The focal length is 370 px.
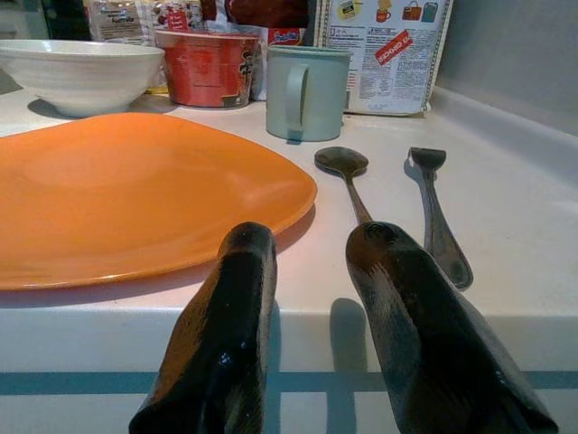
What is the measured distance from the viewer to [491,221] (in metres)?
0.223

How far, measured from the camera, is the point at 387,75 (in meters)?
0.457

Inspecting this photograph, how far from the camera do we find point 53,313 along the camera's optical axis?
128mm

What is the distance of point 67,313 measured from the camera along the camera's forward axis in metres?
0.128

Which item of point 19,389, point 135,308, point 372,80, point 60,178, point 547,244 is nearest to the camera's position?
point 135,308

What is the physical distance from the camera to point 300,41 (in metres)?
0.523

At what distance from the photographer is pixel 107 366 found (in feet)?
0.464

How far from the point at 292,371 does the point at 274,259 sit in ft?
0.259

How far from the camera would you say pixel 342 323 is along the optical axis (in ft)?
0.478

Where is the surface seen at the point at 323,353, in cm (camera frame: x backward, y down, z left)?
(-15.1, 5.9, -1.5)

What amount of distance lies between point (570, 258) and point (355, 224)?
0.376 feet

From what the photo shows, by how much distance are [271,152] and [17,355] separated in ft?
0.620

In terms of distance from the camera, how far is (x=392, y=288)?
0.074 metres

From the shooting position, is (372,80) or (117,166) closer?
(117,166)

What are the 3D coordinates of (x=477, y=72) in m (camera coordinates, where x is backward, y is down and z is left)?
(-0.431, -0.166, -0.225)

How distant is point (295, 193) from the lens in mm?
223

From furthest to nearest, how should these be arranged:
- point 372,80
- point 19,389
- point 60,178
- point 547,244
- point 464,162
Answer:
point 372,80 > point 464,162 > point 60,178 > point 547,244 > point 19,389

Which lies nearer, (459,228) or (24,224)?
(24,224)

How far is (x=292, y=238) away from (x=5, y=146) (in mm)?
222

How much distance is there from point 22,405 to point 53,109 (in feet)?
1.124

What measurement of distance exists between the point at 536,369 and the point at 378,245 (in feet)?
0.451

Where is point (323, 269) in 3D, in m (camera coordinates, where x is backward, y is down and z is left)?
(-0.167, 0.027, -0.016)
